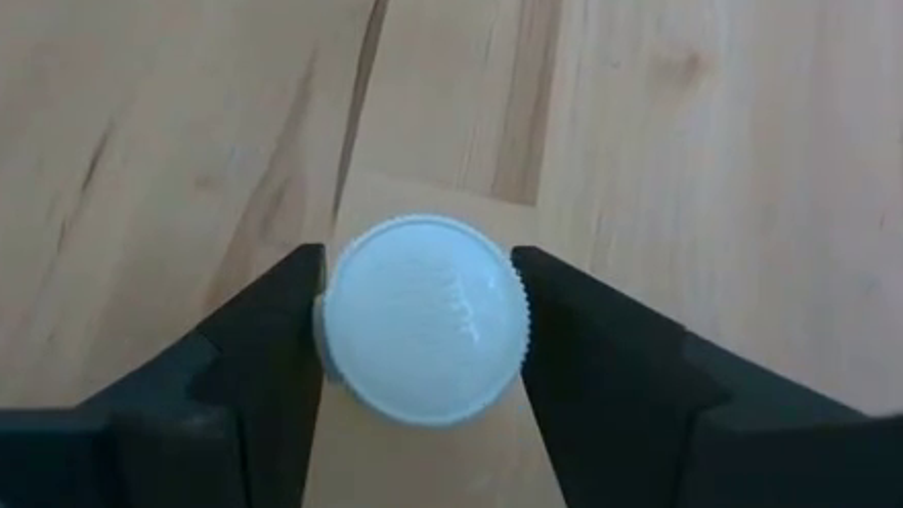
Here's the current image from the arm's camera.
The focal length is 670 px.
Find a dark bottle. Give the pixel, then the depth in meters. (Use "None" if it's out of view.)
None
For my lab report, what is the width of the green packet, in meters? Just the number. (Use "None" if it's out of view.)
None
Locate the small white-capped bottle and estimate the distance from the camera (meters). (Use "None" if it's out of view.)
column 424, row 320, 0.080 m
